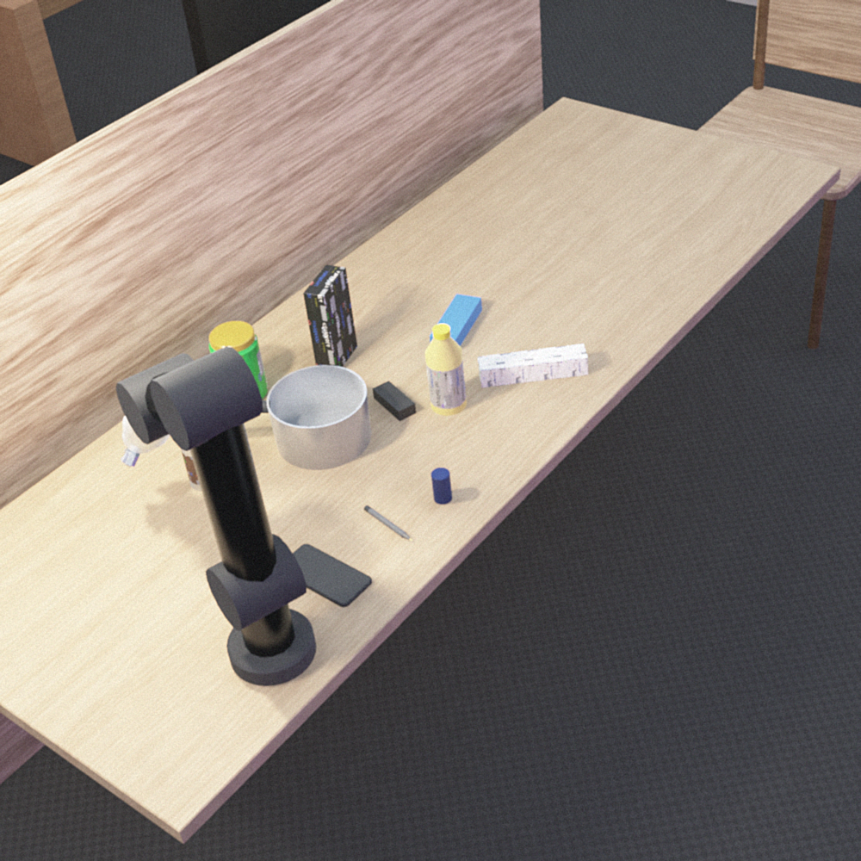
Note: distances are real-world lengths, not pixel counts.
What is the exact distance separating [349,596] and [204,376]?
1.729 ft

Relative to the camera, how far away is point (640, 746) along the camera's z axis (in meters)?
2.533

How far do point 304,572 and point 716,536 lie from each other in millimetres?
1190

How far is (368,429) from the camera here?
7.523ft

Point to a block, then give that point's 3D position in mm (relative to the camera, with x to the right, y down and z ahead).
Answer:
[461, 316], at (58, -215, 2527)

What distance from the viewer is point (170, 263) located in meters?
2.476

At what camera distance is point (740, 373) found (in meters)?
3.364

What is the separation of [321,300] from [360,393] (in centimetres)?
18.4

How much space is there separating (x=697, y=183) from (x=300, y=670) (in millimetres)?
1502

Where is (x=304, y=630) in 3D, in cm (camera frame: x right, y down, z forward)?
(-18.3, 29.0, 194.7)

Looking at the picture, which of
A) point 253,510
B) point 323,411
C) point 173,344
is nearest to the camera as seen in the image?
point 253,510

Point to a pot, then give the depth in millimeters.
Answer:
[319,407], 2389 millimeters

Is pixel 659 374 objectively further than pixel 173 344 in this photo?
Yes

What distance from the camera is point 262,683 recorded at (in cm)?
191.1

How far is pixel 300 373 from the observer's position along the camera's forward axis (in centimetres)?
233.4

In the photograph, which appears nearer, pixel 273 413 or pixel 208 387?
pixel 208 387

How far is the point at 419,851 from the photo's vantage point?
2.401m

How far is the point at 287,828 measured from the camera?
8.073 feet

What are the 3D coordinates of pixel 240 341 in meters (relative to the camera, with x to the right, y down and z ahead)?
(-0.331, -0.155, 2.341)
